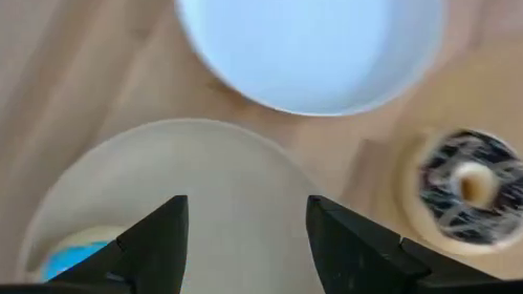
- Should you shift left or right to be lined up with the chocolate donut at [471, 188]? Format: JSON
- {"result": "right"}
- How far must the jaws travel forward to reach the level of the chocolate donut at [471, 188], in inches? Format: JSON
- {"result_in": 4.1}
